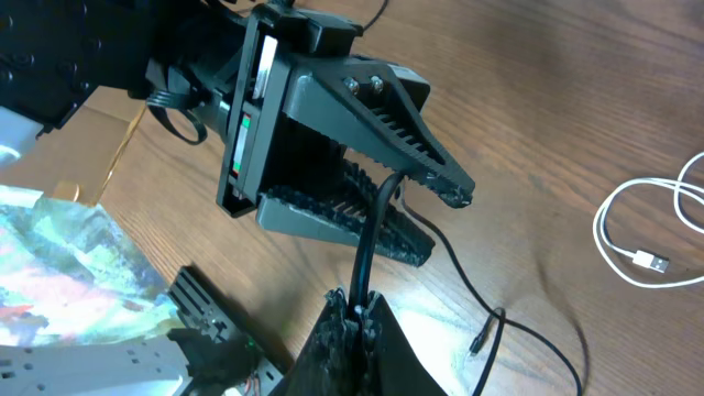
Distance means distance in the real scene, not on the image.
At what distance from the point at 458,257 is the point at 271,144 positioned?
0.352m

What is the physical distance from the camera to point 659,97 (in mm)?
379

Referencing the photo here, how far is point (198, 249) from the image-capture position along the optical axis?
0.642m

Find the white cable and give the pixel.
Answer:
(650, 261)

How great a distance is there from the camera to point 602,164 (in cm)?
39.1

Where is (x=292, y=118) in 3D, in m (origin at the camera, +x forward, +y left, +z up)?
(0.150, 0.024, 0.033)

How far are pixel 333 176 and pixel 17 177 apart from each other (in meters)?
0.805

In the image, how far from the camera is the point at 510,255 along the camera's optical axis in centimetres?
41.5

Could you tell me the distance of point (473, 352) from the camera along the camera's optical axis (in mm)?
414

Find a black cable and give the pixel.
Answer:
[374,224]

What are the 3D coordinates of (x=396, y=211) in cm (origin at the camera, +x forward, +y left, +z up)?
(17.4, -2.3, -0.8)

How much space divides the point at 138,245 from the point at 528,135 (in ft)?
2.387

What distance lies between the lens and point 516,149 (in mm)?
434

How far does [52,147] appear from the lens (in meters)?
0.704

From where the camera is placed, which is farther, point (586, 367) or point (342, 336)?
point (586, 367)

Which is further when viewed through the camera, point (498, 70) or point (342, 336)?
point (498, 70)

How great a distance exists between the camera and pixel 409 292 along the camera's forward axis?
46.0cm

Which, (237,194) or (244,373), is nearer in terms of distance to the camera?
(237,194)

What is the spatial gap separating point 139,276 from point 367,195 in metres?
1.071
